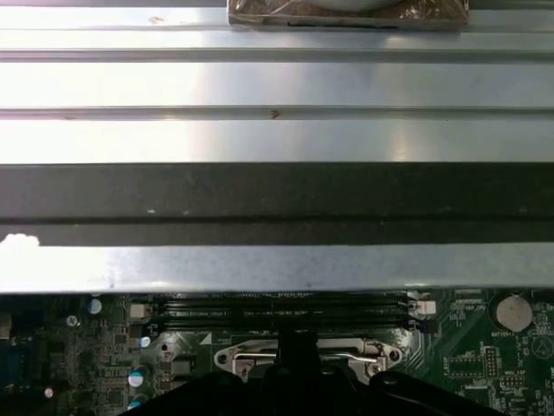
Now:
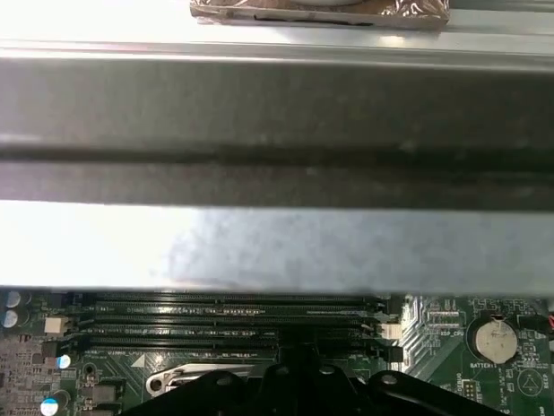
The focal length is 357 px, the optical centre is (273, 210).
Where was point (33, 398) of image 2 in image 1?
[118, 372]
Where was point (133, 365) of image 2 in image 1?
[202, 343]
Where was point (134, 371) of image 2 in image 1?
[203, 348]
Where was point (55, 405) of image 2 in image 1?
[140, 378]
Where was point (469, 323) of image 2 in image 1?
[490, 298]
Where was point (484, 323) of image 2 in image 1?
[503, 298]
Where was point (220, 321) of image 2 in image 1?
[275, 302]
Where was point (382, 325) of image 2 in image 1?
[417, 301]
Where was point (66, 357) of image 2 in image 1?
[147, 337]
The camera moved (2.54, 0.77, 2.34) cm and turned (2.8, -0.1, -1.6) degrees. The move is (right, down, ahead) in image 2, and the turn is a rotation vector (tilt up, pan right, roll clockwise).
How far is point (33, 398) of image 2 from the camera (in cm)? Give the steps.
In image 1: (118, 372)
Lens distortion: small
With the camera's turn undone = (118, 372) rotated by (-2.8, 0.1, 1.6) degrees = (110, 389)
Shift in x = 110 - 33 = 77 px
Pixels from centre = 110 - 273 = -163 px
Depth = (focal length * move right - pixels from centre * move ahead) / shift = (357 * 2.54 - (-163) * 2.34) / 77 = (906.78 - (-381.42)) / 77 = 1288.2 / 77 = 16.7 cm
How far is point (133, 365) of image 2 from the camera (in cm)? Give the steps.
In image 1: (202, 343)
Lens distortion: small
With the camera's turn undone = (202, 343) rotated by (-2.8, 0.1, 1.6) degrees = (197, 361)
Shift in x = 197 - 133 = 64 px
Pixels from centre = 197 - 273 = -76 px
Depth = (focal length * move right - pixels from centre * move ahead) / shift = (357 * 2.54 - (-76) * 2.34) / 64 = (906.78 - (-177.84)) / 64 = 1084.62 / 64 = 16.9 cm
